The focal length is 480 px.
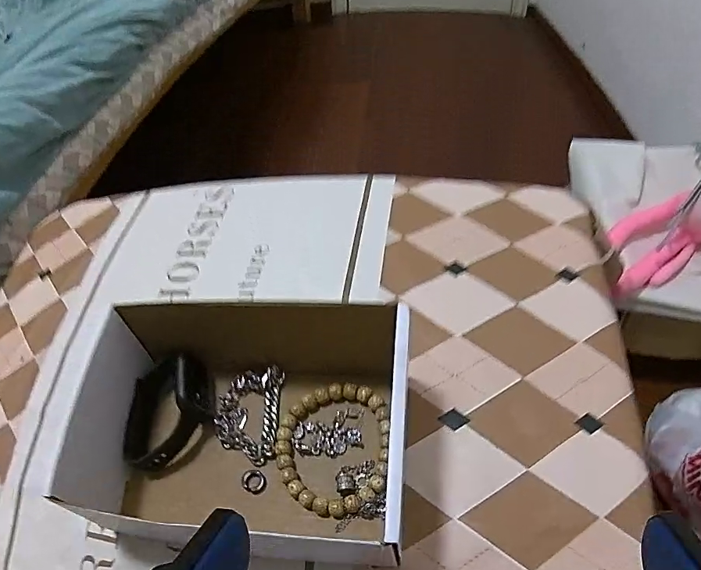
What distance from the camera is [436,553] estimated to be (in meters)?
0.217

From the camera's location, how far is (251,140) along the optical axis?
1340 mm

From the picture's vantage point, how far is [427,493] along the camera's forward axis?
9.45 inches

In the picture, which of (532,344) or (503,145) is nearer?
(532,344)

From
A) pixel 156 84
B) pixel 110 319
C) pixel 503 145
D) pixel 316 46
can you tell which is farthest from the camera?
pixel 316 46

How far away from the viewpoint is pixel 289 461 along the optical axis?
255 mm

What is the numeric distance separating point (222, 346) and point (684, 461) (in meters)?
0.598

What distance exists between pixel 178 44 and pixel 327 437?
925 mm

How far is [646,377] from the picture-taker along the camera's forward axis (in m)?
0.694

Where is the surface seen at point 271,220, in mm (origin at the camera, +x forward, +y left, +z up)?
(401, 67, 55)

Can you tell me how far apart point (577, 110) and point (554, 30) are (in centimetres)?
64.8

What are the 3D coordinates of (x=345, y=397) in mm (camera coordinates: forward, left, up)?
(279, 4, -66)

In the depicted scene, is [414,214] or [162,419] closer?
[162,419]

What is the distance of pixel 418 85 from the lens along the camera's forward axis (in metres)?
1.490

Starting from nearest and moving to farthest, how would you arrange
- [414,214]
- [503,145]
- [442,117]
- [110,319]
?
[110,319] < [414,214] < [503,145] < [442,117]

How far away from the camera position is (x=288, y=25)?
206.1 cm

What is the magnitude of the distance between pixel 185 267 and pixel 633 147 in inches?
33.50

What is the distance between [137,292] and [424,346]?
23.4 cm

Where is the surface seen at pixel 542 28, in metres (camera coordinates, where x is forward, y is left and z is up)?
(1.851, -0.785, 1.211)

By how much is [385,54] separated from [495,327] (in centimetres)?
166.1

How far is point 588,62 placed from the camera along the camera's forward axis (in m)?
1.407

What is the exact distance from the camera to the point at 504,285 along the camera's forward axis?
0.331m
